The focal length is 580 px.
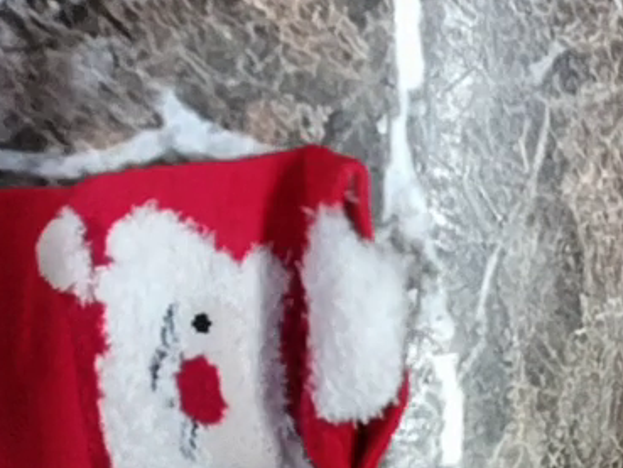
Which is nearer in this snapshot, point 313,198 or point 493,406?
point 313,198

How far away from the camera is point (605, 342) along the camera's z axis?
0.110m

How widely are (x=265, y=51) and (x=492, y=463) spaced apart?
91mm

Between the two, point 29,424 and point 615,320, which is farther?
point 615,320

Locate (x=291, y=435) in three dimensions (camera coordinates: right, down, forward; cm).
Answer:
(-0.4, 3.4, 9.3)

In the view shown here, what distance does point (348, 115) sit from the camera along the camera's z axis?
0.326 ft

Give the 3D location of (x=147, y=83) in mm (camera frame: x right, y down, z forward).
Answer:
(-28, -25, 94)

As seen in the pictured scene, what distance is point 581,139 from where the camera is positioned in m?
0.106

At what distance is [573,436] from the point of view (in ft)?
0.364

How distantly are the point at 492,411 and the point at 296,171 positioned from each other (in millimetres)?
61

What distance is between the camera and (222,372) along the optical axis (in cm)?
9.3

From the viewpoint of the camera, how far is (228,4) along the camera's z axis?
0.312ft

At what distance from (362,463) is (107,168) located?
63mm

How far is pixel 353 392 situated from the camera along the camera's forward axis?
0.075 meters

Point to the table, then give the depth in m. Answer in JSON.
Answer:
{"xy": [574, 210], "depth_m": 0.107}

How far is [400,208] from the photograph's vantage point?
0.102 m

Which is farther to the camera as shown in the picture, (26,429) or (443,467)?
(443,467)

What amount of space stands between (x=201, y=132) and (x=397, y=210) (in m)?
0.037
